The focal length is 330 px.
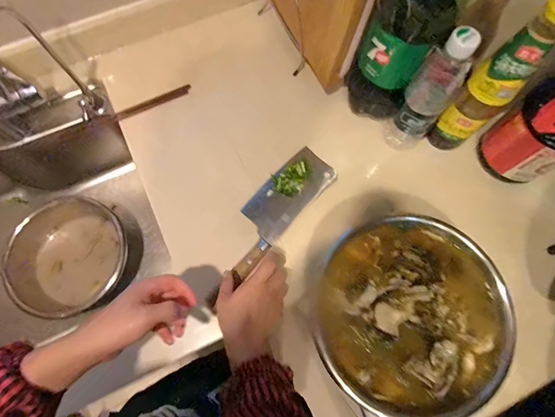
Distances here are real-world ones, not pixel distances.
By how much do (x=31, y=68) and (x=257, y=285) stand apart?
1.900ft

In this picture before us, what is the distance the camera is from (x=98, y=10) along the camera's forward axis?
0.578 metres

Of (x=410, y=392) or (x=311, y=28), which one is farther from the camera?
(x=311, y=28)

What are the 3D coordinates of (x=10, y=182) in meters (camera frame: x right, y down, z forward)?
(-0.587, -0.058, 0.728)

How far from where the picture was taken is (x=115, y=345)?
12.70 inches

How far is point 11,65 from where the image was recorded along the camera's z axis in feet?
1.933

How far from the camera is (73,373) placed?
1.025ft

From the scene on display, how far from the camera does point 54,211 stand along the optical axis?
2.207ft

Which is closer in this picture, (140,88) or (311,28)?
(311,28)

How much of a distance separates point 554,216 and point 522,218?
0.151ft

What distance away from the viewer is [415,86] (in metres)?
0.491

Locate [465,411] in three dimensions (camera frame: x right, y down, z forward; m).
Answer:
(0.226, 0.243, 0.397)

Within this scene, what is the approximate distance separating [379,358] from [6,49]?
0.761 m

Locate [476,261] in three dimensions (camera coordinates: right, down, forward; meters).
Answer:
(0.269, 0.071, 0.448)

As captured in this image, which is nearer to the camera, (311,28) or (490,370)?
(490,370)

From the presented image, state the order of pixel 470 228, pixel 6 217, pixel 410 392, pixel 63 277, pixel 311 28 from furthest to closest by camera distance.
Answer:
1. pixel 6 217
2. pixel 63 277
3. pixel 470 228
4. pixel 311 28
5. pixel 410 392

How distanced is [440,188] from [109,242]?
27.21 inches

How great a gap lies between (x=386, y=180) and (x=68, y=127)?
63.5 centimetres

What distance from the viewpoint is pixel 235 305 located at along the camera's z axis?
42.2cm

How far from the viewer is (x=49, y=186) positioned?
0.734 meters

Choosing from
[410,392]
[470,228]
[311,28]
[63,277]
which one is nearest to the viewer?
[410,392]

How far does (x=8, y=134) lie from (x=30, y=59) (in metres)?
0.142

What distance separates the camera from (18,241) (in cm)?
68.3
